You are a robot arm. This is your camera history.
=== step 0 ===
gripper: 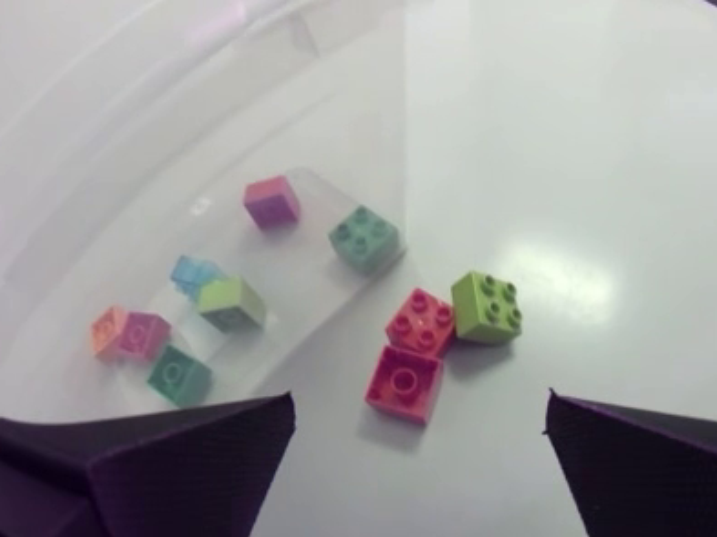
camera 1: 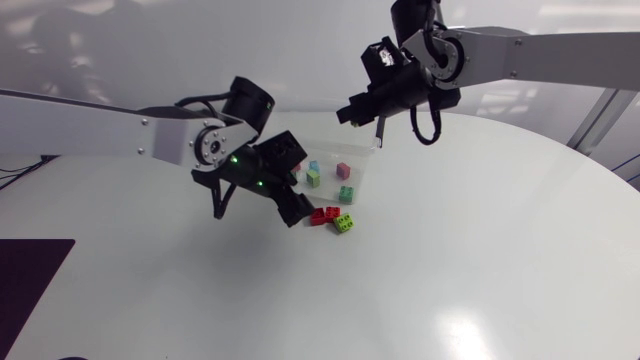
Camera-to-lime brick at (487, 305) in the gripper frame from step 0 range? 207 millimetres
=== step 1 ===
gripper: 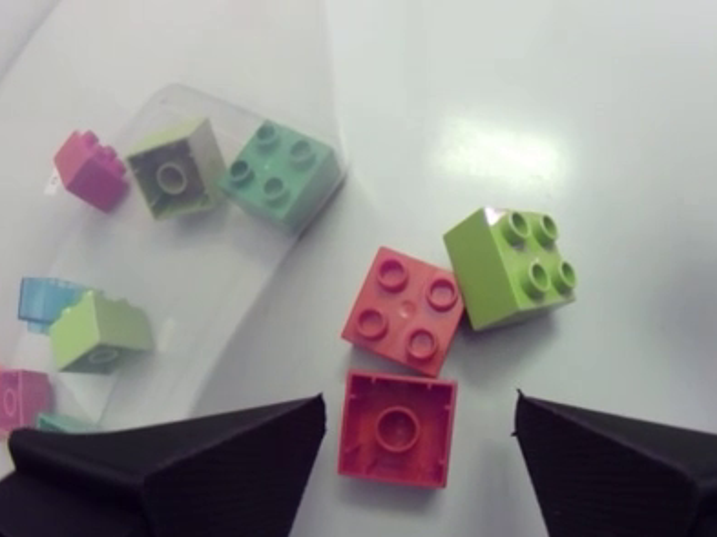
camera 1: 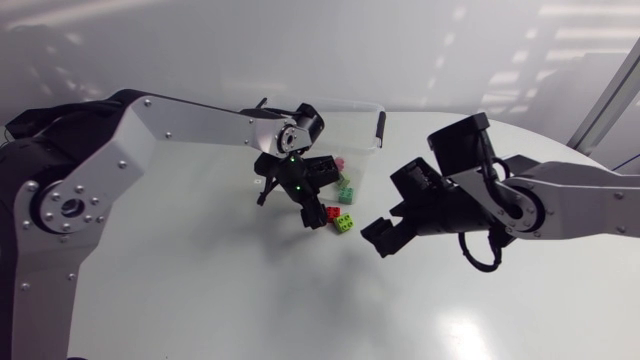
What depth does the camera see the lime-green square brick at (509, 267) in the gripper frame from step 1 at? 111 millimetres
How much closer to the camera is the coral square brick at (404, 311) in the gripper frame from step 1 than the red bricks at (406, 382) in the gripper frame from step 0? 89 millimetres
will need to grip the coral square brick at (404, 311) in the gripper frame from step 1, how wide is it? 32 millimetres
